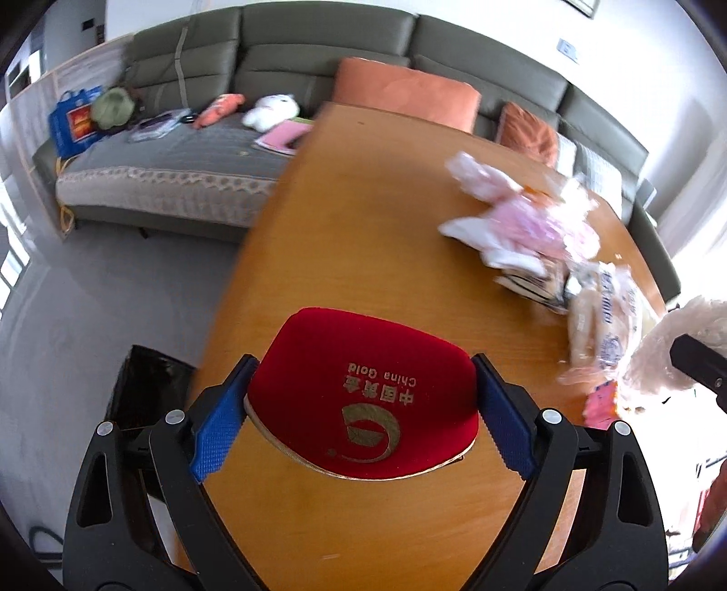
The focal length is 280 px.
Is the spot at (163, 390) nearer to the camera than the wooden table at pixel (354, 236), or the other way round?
the wooden table at pixel (354, 236)
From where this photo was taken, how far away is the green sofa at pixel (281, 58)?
approximately 81.8 cm
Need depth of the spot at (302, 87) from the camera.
approximately 87.4 cm
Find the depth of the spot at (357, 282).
approximately 21.8 cm
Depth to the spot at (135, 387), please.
approximately 52.4 cm
